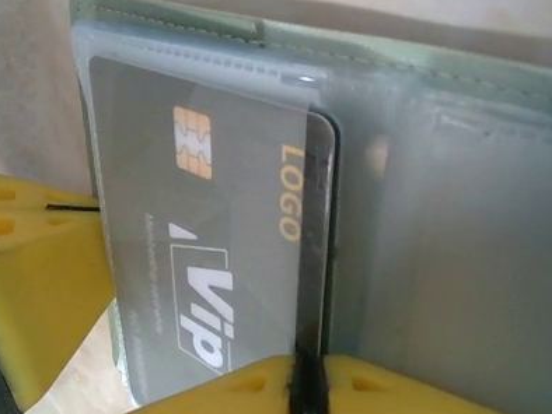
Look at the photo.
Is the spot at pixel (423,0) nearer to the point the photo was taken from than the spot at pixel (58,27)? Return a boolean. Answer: true
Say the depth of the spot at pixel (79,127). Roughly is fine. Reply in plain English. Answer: Its depth is about 14 cm.
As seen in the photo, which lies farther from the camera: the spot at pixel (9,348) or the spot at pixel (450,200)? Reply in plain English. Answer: Probably the spot at pixel (9,348).
